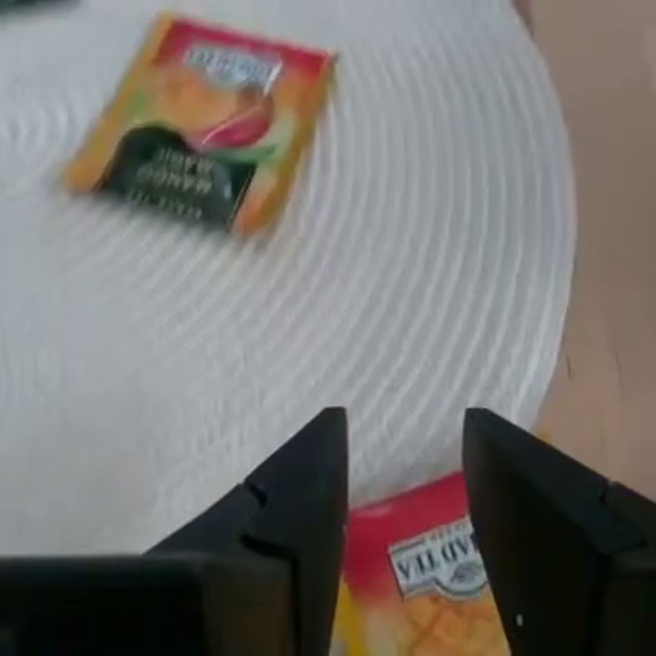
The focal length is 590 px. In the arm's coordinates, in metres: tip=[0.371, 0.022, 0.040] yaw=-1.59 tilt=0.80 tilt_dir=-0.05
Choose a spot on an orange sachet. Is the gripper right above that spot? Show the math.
Orange sachet: pixel (423, 574)
Spot straight below the gripper: (393, 478)
Offset right in the picture ≈ 0.005 m
Offset up in the picture ≈ -0.023 m
Picture right, in the arm's axes = (cos(yaw), sin(yaw)) = (cos(-1.59), sin(-1.59)) = (-0.019, -1.000)
Picture up, in the arm's axes = (-sin(yaw), cos(yaw)) = (1.000, -0.019)
Move = offset right * picture right + offset up * picture up = 0.005 * (-0.019, -1.000) + (-0.023) * (1.000, -0.019) = (-0.023, -0.005) m
New position = tip + move = (0.371, 0.022) + (-0.023, -0.005) = (0.348, 0.017) m
Length of the move = sqrt((-0.023)^2 + (-0.005)^2) = 0.024 m
Lined up (within 0.02 m)? 0.024 >= 0.02, so no
